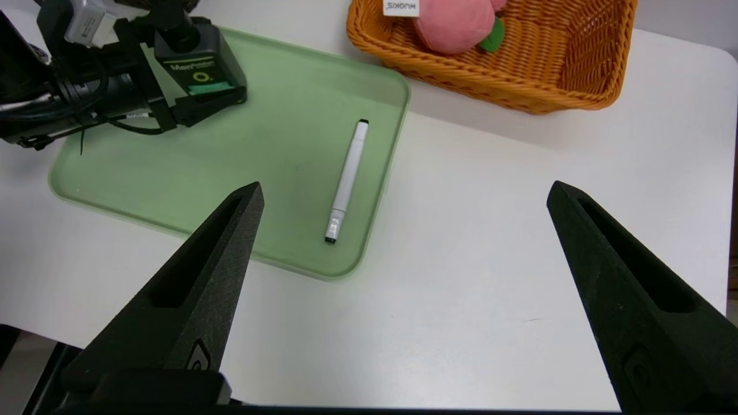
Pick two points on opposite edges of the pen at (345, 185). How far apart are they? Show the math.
True span ≈ 15.2 cm
Edges: (329, 243), (364, 119)
Span in pixels = √((364 - 329)² + (243 - 119)²) = 129 px
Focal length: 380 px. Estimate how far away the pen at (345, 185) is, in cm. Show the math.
Depth = focal length · true span / span in pixels = 380 · 15.2 / 129 = 44.8 cm
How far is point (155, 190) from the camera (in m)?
0.436
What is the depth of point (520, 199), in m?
0.441
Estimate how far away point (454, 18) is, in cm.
40.9
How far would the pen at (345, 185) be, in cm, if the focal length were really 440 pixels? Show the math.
Depth = focal length · true span / span in pixels = 440 · 15.2 / 129 = 51.8 cm
